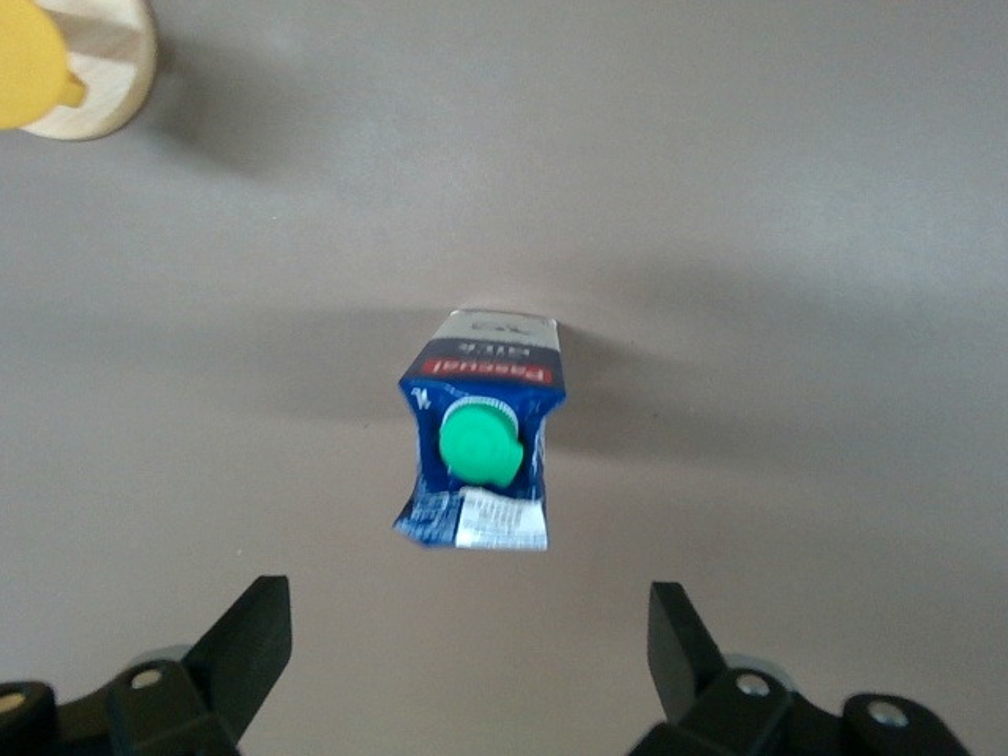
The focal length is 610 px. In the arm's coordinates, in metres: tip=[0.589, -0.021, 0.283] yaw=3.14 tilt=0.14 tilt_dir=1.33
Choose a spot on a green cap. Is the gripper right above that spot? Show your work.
Green cap: pixel (481, 448)
Spot straight below the gripper: (490, 488)
Error right in the image ≈ -0.003 m
Error up in the image ≈ 0.019 m
Image right, in the arm's axes = (cos(yaw), sin(yaw)) = (cos(3.14), sin(3.14)) = (-1.000, 0.002)
Image up, in the arm's axes = (-sin(yaw), cos(yaw)) = (-0.002, -1.000)
Move = error right × image right + error up × image up = -0.003 × (-1.000, 0.002) + 0.019 × (-0.002, -1.000) = (0.003, -0.019) m
Goal = tip + move = (0.589, -0.021) + (0.003, -0.019) = (0.592, -0.040) m
Length of the move = √(0.003² + (-0.019)²) = 0.019 m
Lined up (within 0.02 m)? 0.019 < 0.02, so yes
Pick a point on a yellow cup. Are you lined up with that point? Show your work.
Yellow cup: pixel (40, 82)
Spot straight below the gripper: (490, 488)
Error right in the image ≈ -0.203 m
Error up in the image ≈ 0.174 m
Image right, in the arm's axes = (cos(yaw), sin(yaw)) = (cos(3.14), sin(3.14)) = (-1.000, 0.002)
Image up, in the arm's axes = (-sin(yaw), cos(yaw)) = (-0.002, -1.000)
Move = error right × image right + error up × image up = -0.203 × (-1.000, 0.002) + 0.174 × (-0.002, -1.000) = (0.203, -0.174) m
Goal = tip + move = (0.589, -0.021) + (0.203, -0.174) = (0.792, -0.195) m
Length of the move = √(0.203² + (-0.174)²) = 0.267 m
Lined up (within 0.02 m)? 0.267 ≥ 0.02, so no
